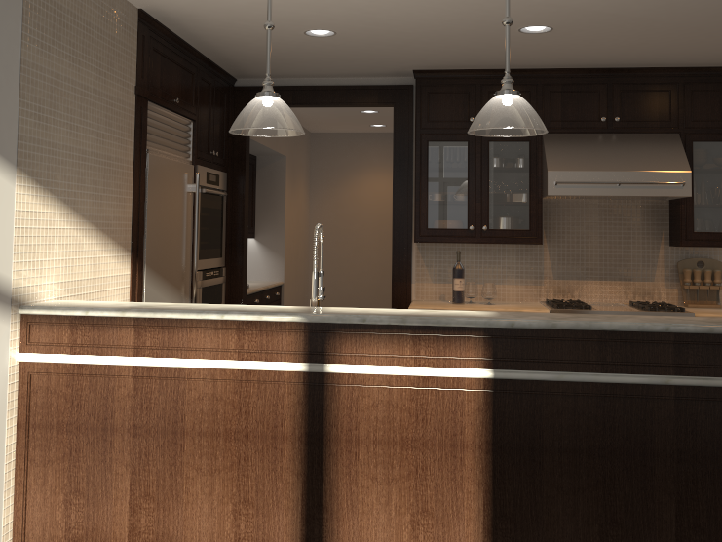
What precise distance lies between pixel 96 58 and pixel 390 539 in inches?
98.5

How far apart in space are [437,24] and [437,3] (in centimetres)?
46

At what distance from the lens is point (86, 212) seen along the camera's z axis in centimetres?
395

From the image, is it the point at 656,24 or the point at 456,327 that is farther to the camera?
the point at 656,24

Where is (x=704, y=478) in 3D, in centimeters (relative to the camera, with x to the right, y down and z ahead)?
(121, 72, 316)

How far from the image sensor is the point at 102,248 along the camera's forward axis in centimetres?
416

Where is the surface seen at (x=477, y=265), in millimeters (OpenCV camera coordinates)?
(870, -44, 6481)

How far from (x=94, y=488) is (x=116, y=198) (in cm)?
152

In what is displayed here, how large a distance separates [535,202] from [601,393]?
10.2 ft

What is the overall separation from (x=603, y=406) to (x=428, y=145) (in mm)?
3326

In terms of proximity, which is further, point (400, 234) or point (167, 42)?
point (400, 234)

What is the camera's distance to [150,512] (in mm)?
3368

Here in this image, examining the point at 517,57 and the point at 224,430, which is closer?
the point at 224,430

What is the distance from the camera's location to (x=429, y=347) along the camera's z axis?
3238mm

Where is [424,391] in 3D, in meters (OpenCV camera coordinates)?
(0.23, 0.44, 3.25)

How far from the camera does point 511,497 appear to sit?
10.6ft

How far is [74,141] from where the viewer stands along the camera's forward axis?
378cm

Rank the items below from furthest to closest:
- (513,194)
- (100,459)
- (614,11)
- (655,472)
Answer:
(513,194) > (614,11) > (100,459) > (655,472)

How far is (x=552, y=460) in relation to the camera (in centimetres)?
321

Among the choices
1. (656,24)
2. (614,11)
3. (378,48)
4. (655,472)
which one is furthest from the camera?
(378,48)

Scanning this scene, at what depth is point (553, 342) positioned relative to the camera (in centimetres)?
319

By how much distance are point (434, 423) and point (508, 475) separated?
318 mm

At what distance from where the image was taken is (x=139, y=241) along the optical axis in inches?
183
